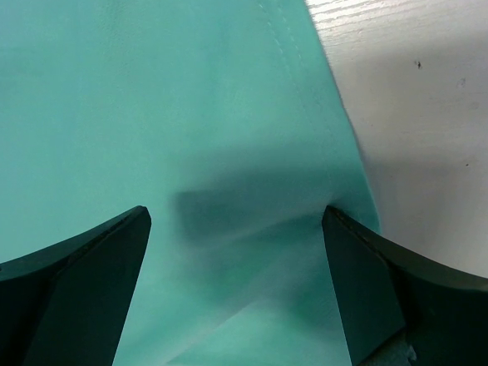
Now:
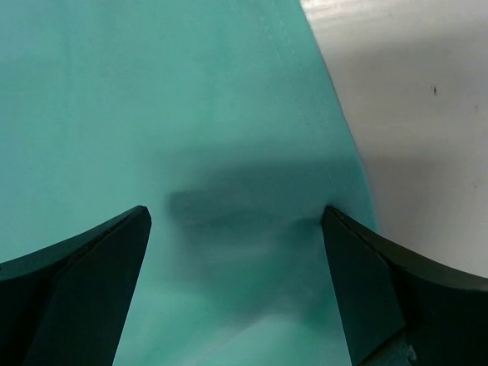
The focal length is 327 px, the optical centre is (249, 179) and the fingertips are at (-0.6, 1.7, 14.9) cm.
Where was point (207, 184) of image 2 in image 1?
[211, 184]
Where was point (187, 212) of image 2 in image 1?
[190, 211]
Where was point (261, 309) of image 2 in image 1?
[255, 299]
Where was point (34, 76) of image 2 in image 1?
[37, 67]
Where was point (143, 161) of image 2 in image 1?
[146, 159]
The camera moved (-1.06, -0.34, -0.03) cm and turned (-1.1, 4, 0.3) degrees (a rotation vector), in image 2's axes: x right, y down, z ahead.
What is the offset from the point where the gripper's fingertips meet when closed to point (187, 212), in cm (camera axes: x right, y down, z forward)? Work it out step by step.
In image 1: (190, 211)
Lens distortion: small
Without the rotation = (190, 211) rotated by (1.1, -4, -0.3) degrees = (166, 205)
Disparity in x = 166 - 187 = -21 px
Pixels from centre = 166 - 249 = -83 px
Depth = (focal length * move right - pixels from centre * move ahead) / disparity = (327 * (-1.06) - (-83) * (-0.03)) / (-21) = (-346.62 - 2.49) / (-21) = -349.11 / (-21) = 16.6 cm
Right of the camera = (x - centre x) * depth / focal length = (187 - 249) * 16.6 / 327 = -3.1 cm
Down from the camera = (y - centre y) * depth / focal length = (212 - 179) * 16.6 / 327 = 1.7 cm
From the fingertips = (right, down, depth) - fingertips = (-3.1, 1.7, 16.6) - (-0.6, 1.7, 14.9) = (-2.5, 0.0, 1.7) cm
Between the fingers? maybe
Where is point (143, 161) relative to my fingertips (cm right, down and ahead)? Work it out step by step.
In image 1: (146, 159)
Lens distortion: small
Without the rotation = (146, 159) rotated by (1.1, -4, -0.3) degrees = (120, 153)
Disparity in x = 120 - 143 = -23 px
Pixels from centre = 120 - 249 = -129 px
Depth = (focal length * move right - pixels from centre * move ahead) / disparity = (327 * (-1.06) - (-129) * (-0.03)) / (-23) = (-346.62 - 3.87) / (-23) = -350.49 / (-23) = 15.2 cm
Right of the camera = (x - centre x) * depth / focal length = (143 - 249) * 15.2 / 327 = -4.9 cm
Down from the camera = (y - centre y) * depth / focal length = (161 - 179) * 15.2 / 327 = -0.8 cm
From the fingertips = (right, down, depth) - fingertips = (-4.9, -0.8, 15.2) - (-0.6, 1.7, 14.9) = (-4.3, -2.5, 0.3) cm
Between the fingers? no
